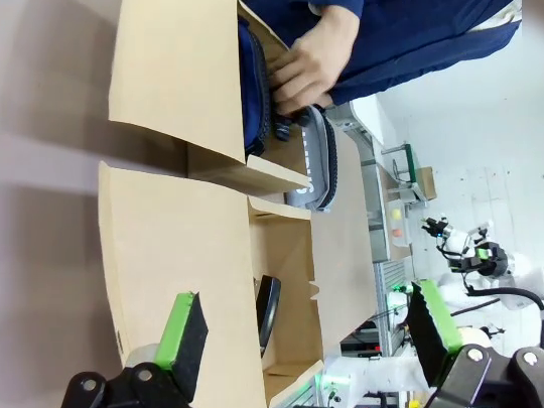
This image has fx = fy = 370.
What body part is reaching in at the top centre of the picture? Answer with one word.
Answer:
Hand
How far is the spot at pixel x=308, y=360 from me, looking through this camera? Reply in plain English.
Answer:
Maybe 522 millimeters.
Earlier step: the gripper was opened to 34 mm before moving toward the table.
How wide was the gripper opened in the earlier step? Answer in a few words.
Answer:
34 mm
Camera-to-spot at pixel x=470, y=153 range? Reply in plain English.
Answer:
Roughly 3224 millimeters from the viewpoint.
The spot at pixel x=263, y=211 — depth? Reply in plain English.
Answer:
It's 429 millimeters away.
From where the camera sits, does the spot at pixel x=189, y=131 lie nearer than the navy pouch at x=251, y=88? Return a boolean.
Answer:
true
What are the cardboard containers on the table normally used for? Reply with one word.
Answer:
Storage
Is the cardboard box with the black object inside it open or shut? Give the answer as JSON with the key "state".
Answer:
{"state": "open"}
